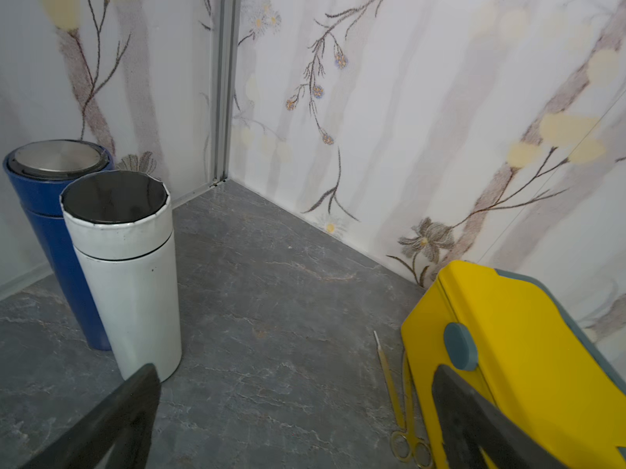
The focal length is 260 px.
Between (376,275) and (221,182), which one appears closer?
(376,275)

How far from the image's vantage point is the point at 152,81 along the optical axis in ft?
1.383

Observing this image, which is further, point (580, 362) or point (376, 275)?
point (376, 275)

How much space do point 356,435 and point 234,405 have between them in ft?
0.472

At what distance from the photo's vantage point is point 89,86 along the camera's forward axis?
1.139 ft

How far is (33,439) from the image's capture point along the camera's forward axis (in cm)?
22.5

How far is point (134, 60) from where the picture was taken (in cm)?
38.3

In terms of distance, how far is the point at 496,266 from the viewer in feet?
1.629

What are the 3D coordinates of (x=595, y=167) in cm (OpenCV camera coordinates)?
(39.7, -8.8, 38.9)

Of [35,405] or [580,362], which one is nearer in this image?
[35,405]

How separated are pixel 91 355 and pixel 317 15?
0.545m

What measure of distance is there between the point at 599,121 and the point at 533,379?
1.120ft

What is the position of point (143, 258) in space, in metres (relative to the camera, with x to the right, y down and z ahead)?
(-0.121, 0.016, 0.180)

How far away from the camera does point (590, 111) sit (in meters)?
0.367

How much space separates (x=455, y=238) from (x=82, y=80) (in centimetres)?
63.4

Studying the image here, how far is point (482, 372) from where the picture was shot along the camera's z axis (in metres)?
0.272

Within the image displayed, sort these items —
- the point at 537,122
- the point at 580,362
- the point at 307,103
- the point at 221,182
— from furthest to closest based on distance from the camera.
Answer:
the point at 221,182, the point at 307,103, the point at 537,122, the point at 580,362

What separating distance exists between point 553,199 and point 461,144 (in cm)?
15.6

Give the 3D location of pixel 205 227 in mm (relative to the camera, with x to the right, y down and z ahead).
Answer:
(-197, -12, 470)

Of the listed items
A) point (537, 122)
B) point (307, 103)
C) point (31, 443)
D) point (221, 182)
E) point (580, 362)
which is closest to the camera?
point (31, 443)

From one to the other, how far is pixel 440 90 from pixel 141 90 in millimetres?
477

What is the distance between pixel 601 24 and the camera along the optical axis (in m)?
0.330

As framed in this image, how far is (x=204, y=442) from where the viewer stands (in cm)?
26.1
